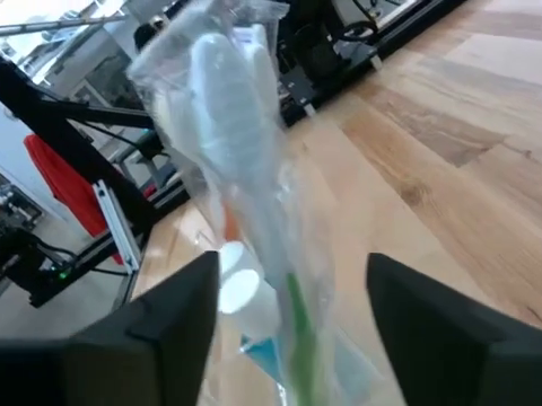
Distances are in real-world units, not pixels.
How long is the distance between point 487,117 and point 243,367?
0.264m

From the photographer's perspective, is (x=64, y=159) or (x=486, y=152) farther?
(x=64, y=159)

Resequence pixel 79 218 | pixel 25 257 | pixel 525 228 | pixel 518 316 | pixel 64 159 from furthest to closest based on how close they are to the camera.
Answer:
pixel 79 218, pixel 25 257, pixel 64 159, pixel 525 228, pixel 518 316

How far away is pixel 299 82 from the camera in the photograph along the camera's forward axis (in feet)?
1.806

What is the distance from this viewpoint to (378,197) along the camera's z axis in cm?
30.0

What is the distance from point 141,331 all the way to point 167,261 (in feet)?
1.381

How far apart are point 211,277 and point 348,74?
18.76 inches

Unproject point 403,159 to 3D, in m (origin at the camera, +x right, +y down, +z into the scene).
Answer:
(0.113, -0.037, 0.318)

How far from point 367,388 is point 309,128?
0.360 meters

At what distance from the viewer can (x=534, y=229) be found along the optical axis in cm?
20.1

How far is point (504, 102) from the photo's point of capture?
29.3 cm

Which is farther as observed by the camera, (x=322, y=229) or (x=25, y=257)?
(x=25, y=257)

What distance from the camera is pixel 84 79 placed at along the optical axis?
4.750m

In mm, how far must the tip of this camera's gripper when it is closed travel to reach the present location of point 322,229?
209

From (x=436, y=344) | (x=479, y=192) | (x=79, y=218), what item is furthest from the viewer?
(x=79, y=218)

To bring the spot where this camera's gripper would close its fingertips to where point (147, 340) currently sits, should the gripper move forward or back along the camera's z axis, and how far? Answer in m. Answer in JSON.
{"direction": "back", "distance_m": 0.051}

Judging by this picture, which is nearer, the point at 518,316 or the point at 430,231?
the point at 518,316

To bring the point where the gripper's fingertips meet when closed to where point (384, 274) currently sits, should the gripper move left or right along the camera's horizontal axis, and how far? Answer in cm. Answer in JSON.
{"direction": "right", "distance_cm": 2.1}

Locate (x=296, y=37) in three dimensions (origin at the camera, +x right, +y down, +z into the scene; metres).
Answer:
(0.034, -0.224, 0.497)

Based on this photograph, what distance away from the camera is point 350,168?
359mm

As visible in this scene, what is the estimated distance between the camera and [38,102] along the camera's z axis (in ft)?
1.578

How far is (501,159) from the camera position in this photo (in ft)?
0.824

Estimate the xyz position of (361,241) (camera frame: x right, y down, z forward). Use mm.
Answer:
(67, 29, 275)

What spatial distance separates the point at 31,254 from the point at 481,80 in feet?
2.284

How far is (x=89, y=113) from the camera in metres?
0.503

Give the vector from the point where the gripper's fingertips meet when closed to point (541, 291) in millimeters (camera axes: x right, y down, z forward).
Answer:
(121, 23, 67)

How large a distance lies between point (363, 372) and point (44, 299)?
63.6cm
